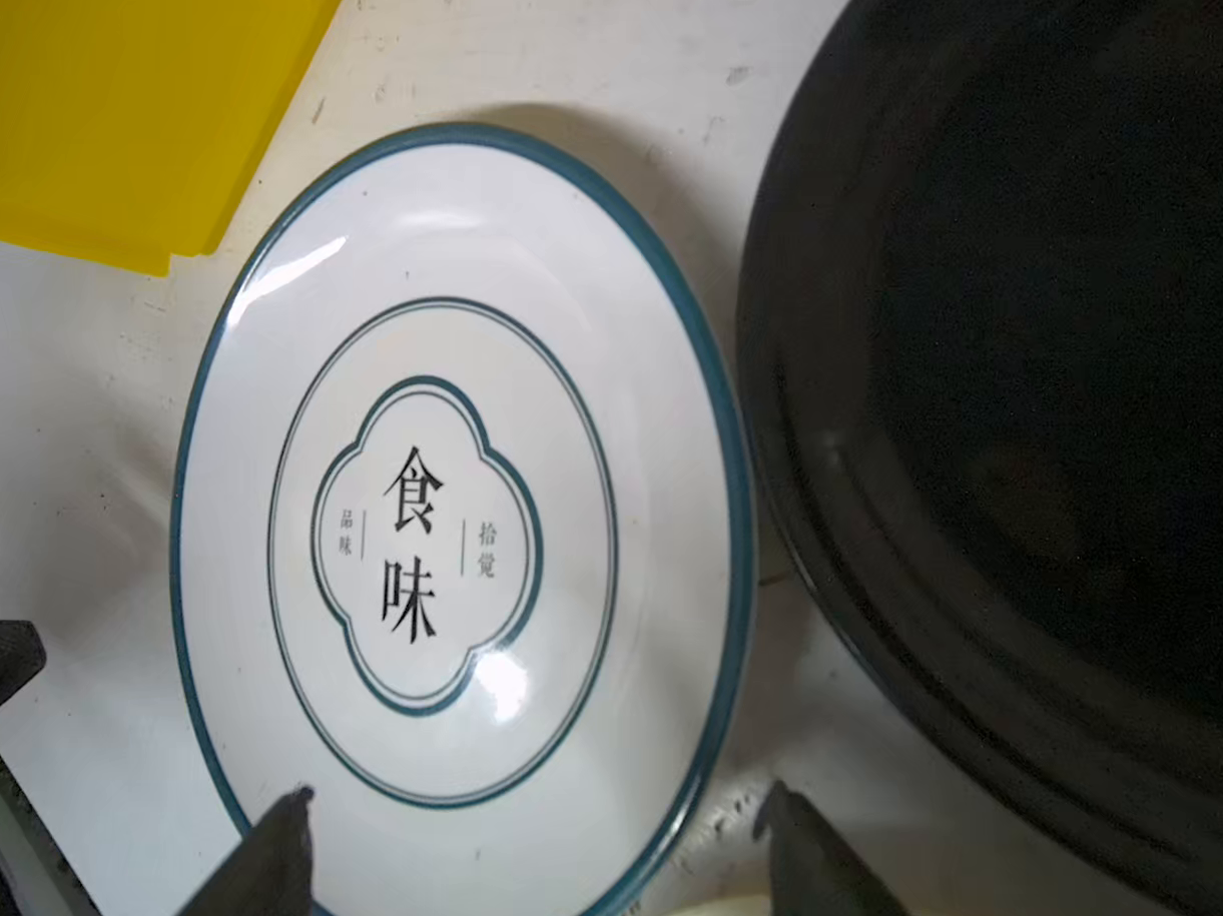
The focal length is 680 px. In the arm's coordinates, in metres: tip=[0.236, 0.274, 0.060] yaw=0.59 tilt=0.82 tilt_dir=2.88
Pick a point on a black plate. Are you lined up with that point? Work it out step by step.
Black plate: pixel (1122, 290)
Where the gripper would land, going straight down: (661, 757)
Gap right in the picture ≈ 0.071 m
Gap up in the picture ≈ 0.073 m
Picture right, in the arm's axes = (cos(yaw), sin(yaw)) = (cos(0.59), sin(0.59)) = (0.831, 0.556)
Picture up, in the arm's axes = (-sin(yaw), cos(yaw)) = (-0.556, 0.831)
Move = gap right × picture right + gap up × picture up = 0.071 × (0.831, 0.556) + 0.073 × (-0.556, 0.831) = (0.018, 0.100) m
Target = tip + move = (0.236, 0.274) + (0.018, 0.100) = (0.254, 0.374) m
Distance to move = √(0.018² + 0.100²) = 0.102 m
Lined up (within 0.02 m)? 0.102 ≥ 0.02, so no
